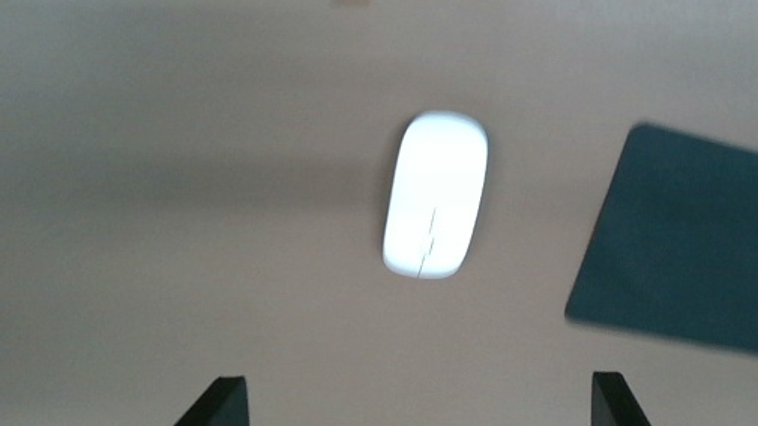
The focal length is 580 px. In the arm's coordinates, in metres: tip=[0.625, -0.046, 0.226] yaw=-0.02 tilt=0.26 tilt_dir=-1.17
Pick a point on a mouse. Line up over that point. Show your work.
Mouse: at (436, 194)
Going straight down, the gripper lands at: (405, 152)
Gap right in the picture: about 0.019 m
Gap up in the picture: about -0.029 m
Picture right, in the arm's axes = (cos(yaw), sin(yaw)) = (cos(-0.02), sin(-0.02)) = (1.000, -0.020)
Picture up, in the arm's axes = (-sin(yaw), cos(yaw)) = (0.020, 1.000)
Move = gap right * picture right + gap up * picture up = 0.019 * (1.000, -0.020) + (-0.029) * (0.020, 1.000) = (0.018, -0.029) m
Target = tip + move = (0.625, -0.046) + (0.018, -0.029) = (0.643, -0.075) m
Length of the move = sqrt(0.018^2 + (-0.029)^2) = 0.034 m
Lined up already (within 0.02 m)? 0.034 >= 0.02, so no
